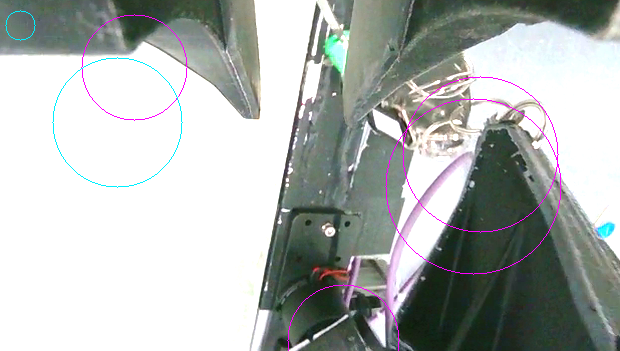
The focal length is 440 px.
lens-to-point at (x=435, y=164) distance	42.8 cm.
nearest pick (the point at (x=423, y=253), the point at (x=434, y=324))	The point at (x=434, y=324).
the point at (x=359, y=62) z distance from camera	11.4 cm.
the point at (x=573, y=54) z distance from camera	42.6 cm.
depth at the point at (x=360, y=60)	11.2 cm.
